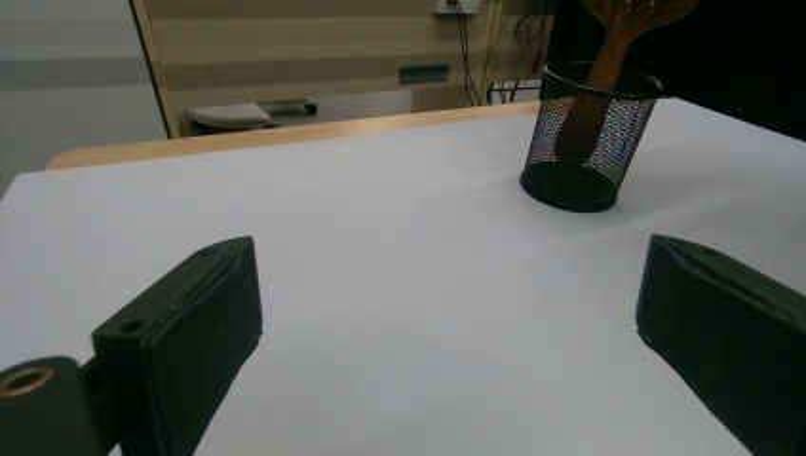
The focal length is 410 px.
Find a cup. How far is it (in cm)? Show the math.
Location: (592, 118)
Endpoints: (574, 211), (600, 91)
Apparent span = √((600 - 574)² + (211 - 91)²) = 123 px
True span ≈ 9.4 cm
Distance = focal length × true span / apparent span = 410 × 9.4 / 123 = 31.3 cm
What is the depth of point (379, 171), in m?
0.37
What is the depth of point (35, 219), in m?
0.28
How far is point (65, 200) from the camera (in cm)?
29.8
